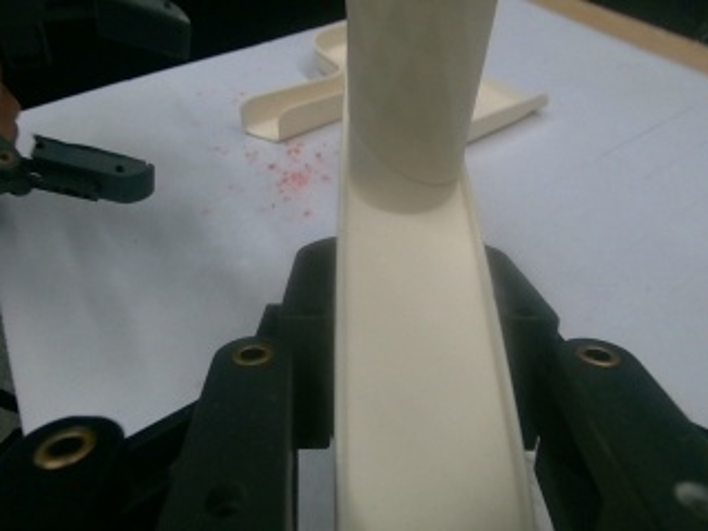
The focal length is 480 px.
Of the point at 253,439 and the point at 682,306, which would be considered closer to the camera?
the point at 253,439

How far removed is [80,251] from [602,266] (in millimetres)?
272

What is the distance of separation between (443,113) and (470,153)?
234 millimetres

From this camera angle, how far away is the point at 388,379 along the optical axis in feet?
0.24

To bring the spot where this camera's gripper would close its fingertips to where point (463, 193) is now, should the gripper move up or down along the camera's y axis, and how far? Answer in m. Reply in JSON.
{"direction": "up", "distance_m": 0.021}

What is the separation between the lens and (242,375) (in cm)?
6.8

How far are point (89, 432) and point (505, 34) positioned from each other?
458 mm

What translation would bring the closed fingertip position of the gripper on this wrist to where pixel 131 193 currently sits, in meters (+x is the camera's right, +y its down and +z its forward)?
(-0.095, -0.034, 0.072)

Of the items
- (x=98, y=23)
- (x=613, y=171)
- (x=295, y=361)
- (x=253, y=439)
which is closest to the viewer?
(x=253, y=439)

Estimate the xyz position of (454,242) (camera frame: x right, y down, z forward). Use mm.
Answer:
(19, -4, 90)

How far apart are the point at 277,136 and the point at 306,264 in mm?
240

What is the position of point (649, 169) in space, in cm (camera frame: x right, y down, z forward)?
(18.2, -6.0, 29.4)

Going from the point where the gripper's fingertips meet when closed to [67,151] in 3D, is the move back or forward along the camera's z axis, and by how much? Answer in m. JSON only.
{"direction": "forward", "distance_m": 0.060}

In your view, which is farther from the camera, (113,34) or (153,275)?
(153,275)

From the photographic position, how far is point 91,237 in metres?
0.26

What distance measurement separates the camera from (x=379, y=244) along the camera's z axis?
89 mm

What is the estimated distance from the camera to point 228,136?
324mm

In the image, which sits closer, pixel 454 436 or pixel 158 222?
pixel 454 436

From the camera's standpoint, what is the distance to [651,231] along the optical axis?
25.8 cm

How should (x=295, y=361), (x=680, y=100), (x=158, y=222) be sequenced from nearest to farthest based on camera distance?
(x=295, y=361) < (x=158, y=222) < (x=680, y=100)

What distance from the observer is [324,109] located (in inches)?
12.65

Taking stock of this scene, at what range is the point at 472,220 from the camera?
0.306 ft

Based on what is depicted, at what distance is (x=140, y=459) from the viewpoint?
65 millimetres

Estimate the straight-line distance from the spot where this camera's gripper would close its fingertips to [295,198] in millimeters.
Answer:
180

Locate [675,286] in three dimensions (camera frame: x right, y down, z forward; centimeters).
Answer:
(15.7, 1.0, 23.2)

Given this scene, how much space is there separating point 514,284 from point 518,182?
0.708ft

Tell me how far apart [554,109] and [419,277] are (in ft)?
1.01
